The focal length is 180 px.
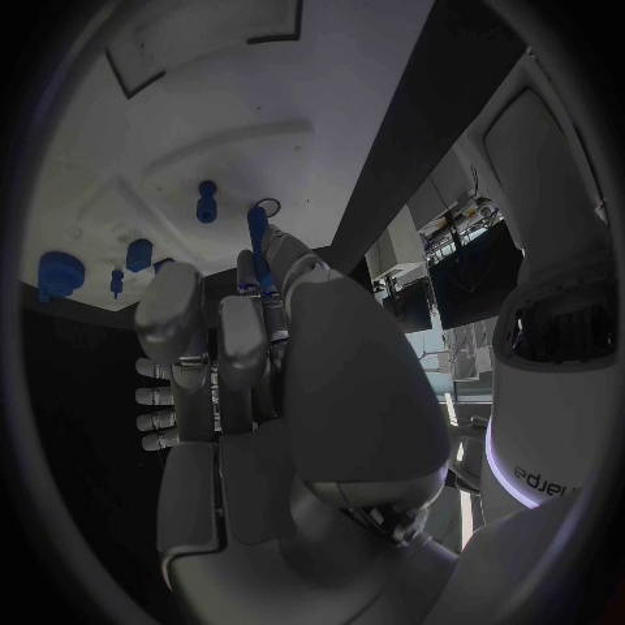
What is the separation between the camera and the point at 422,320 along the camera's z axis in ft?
4.596

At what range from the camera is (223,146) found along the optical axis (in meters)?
0.075

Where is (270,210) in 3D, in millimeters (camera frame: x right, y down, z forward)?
(-32, -69, 138)

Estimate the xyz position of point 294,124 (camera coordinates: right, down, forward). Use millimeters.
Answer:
(-8, -88, 80)

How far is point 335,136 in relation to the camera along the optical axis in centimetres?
9.4

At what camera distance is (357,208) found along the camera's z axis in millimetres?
188

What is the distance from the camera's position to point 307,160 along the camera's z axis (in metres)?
0.104

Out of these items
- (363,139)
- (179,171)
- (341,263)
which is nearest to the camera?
(179,171)

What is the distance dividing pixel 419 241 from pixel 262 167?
1.855m

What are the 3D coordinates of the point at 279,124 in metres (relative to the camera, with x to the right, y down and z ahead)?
(-0.016, -0.086, 0.078)

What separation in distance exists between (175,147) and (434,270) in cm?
137.0

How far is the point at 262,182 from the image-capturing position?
0.360 ft

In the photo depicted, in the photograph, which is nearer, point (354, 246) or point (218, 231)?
point (218, 231)

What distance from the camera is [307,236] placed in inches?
8.21

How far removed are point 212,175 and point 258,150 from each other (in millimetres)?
32

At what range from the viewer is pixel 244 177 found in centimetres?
10.0

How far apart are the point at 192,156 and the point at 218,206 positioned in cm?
4.3

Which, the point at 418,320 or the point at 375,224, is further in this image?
the point at 418,320

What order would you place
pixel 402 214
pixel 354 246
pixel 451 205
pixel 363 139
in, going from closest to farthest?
1. pixel 363 139
2. pixel 354 246
3. pixel 451 205
4. pixel 402 214

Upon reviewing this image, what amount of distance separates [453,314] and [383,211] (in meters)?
1.112

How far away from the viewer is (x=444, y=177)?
0.674 meters

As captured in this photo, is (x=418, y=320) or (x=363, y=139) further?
(x=418, y=320)

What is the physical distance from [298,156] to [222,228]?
0.276 feet
